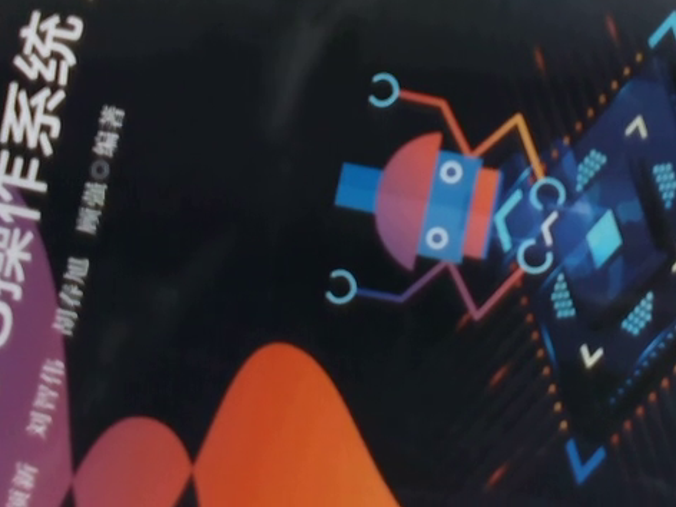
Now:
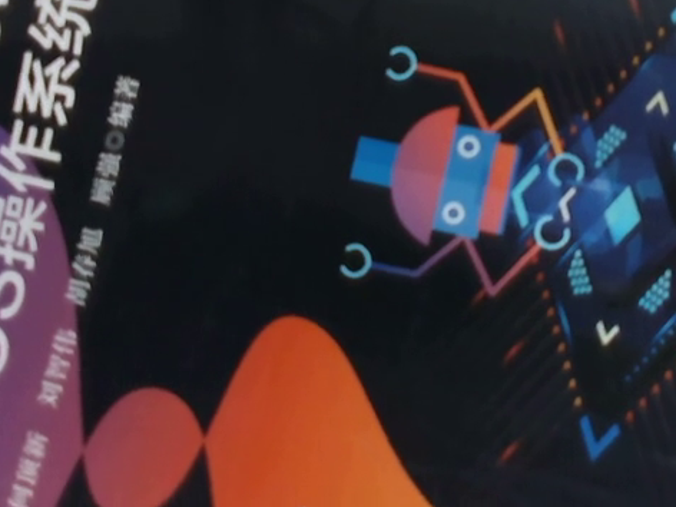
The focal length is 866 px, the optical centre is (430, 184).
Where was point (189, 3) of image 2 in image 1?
[174, 33]
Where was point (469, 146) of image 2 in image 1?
[451, 172]
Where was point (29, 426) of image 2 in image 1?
[18, 457]
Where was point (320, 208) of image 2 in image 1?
[305, 235]
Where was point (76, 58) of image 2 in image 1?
[61, 88]
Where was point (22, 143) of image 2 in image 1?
[8, 174]
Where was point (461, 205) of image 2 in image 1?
[445, 230]
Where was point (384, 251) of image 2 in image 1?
[369, 277]
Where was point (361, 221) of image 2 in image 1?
[346, 247]
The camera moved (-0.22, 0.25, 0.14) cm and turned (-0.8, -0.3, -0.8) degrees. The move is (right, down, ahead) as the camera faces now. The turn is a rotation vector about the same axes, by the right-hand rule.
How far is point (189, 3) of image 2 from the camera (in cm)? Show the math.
In image 1: (174, 33)
Lens distortion: small
With the camera's turn undone = (174, 33) rotated by (0.8, 0.3, 0.8) degrees = (180, 17)
Disparity in y = 17 - 3 = 14 px
Pixels from centre = 17 - 184 = -167 px
Depth = (focal length · move down - pixels from centre · move ahead) / disparity = (866 · 0.25 - (-167) · 0.14) / 14 = (216.5 - (-23.38)) / 14 = 239.88 / 14 = 17.1 cm
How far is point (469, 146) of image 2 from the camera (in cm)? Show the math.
In image 1: (451, 172)
Lens distortion: small
With the camera's turn undone = (451, 172) rotated by (0.8, 0.3, 0.8) degrees = (456, 160)
Disparity in y = 160 - 146 = 14 px
Pixels from centre = 160 - 184 = -24 px
Depth = (focal length · move down - pixels from centre · move ahead) / disparity = (866 · 0.25 - (-24) · 0.14) / 14 = (216.5 - (-3.36)) / 14 = 219.86 / 14 = 15.7 cm
